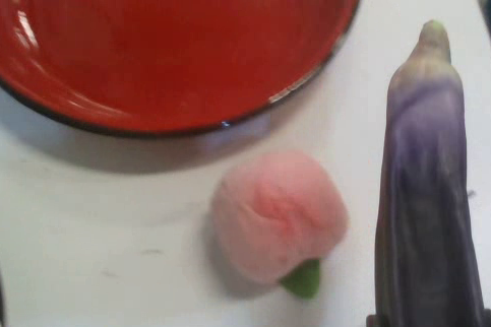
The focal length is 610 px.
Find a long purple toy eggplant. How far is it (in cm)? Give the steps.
Pixel: (428, 293)
Edges: (376, 241), (470, 229)
Apparent size = sqrt((470 - 376)^2 + (241 - 229)^2) = 95 px
Physical size: about 2.7 cm
Depth = focal length * physical size / apparent size = 610 * 2.7 / 95 = 17.3 cm
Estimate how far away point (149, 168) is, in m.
0.364
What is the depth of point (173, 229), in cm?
35.3
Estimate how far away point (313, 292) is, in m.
0.348
